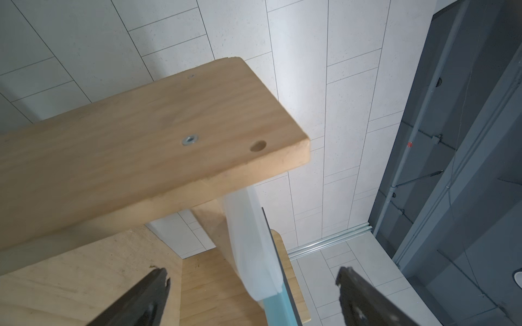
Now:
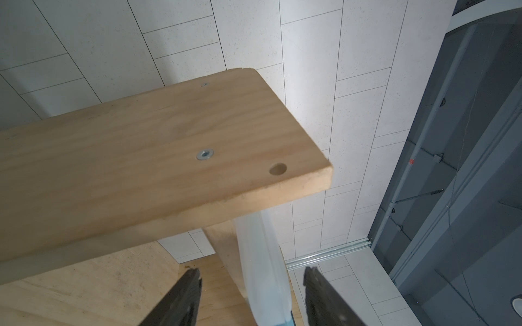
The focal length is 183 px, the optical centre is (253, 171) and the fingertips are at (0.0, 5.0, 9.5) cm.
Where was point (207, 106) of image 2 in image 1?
[194, 96]
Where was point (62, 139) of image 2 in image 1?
[54, 139]
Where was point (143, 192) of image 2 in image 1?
[131, 178]
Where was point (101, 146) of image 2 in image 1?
[92, 141]
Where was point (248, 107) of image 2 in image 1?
[233, 94]
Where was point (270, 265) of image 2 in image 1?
[259, 242]
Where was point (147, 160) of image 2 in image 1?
[135, 150]
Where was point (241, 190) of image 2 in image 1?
[223, 167]
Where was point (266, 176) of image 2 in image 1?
[247, 153]
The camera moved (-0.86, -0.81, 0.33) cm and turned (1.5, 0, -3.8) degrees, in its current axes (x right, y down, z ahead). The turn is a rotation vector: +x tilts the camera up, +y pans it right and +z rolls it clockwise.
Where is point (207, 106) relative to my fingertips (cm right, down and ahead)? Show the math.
Same point in image 1: (194, 96)
Lens distortion: small
Without the rotation = (194, 96) rotated by (-1.5, 0, 3.8) degrees = (200, 98)
Parallax in y = 98 - 106 = -8 px, too small to triangulate
Estimated depth ≈ 15.9 cm
Right of the camera ≈ -4.1 cm
Down from the camera ≈ -5.3 cm
From the fingertips = (right, down, depth) - fingertips = (-4.1, -5.3, 15.9) - (0.0, 5.0, 9.5) = (-4.1, -10.3, 6.4) cm
Would the fingertips close on that exact spot? no
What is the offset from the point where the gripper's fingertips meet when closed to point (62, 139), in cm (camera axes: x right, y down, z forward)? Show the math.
Same point in image 1: (54, 139)
Lens distortion: small
Without the rotation = (54, 139) rotated by (-1.5, 0, 3.8) degrees = (57, 131)
Parallax in y = 131 - 139 = -8 px, too small to triangulate
Estimated depth ≈ 16.9 cm
Right of the camera ≈ -17.7 cm
Down from the camera ≈ -2.8 cm
From the fingertips = (right, down, depth) - fingertips = (-17.7, -2.8, 16.9) - (0.0, 5.0, 9.5) = (-17.7, -7.8, 7.4) cm
Would the fingertips close on that exact spot? no
